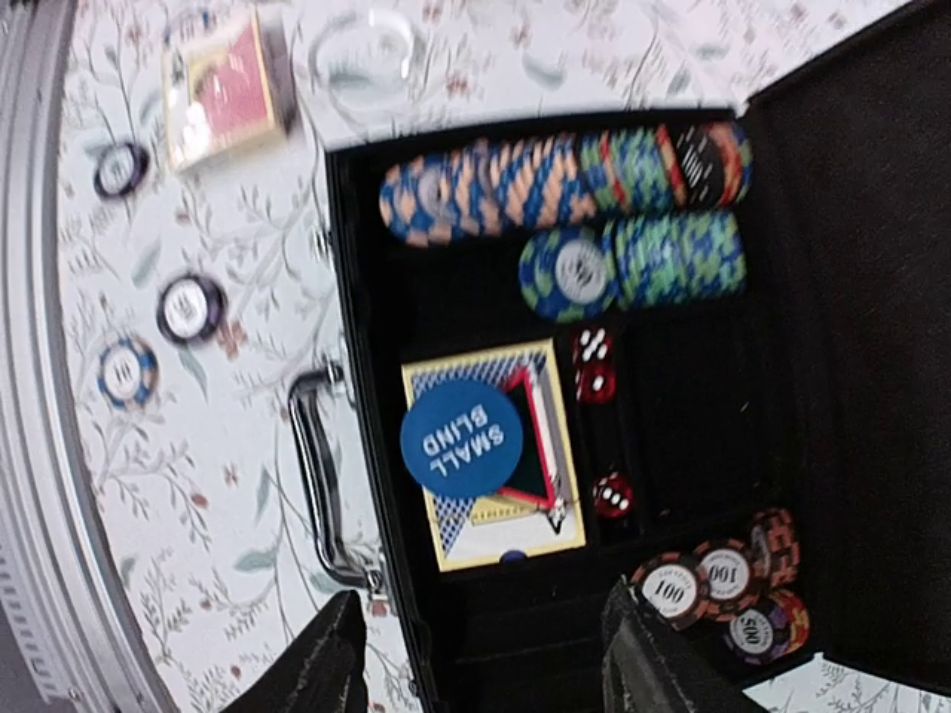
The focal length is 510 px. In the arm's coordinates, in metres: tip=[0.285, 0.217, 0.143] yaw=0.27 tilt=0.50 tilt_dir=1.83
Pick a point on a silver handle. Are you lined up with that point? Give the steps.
Silver handle: pixel (351, 572)
Going straight down, the gripper lands at: (482, 501)
Offset right in the image ~ -0.065 m
Offset up in the image ~ -0.045 m
Image right, in the arm's axes = (cos(yaw), sin(yaw)) = (cos(0.27), sin(0.27)) = (0.964, 0.267)
Image up, in the arm's axes = (-sin(yaw), cos(yaw)) = (-0.267, 0.964)
Move = offset right * image right + offset up * image up = -0.065 * (0.964, 0.267) + (-0.045) * (-0.267, 0.964) = (-0.051, -0.061) m
New position = tip + move = (0.285, 0.217) + (-0.051, -0.061) = (0.234, 0.156) m
Distance to move = sqrt((-0.051)**2 + (-0.061)**2) = 0.080 m
Lined up (within 0.02 m)? 0.080 >= 0.02, so no
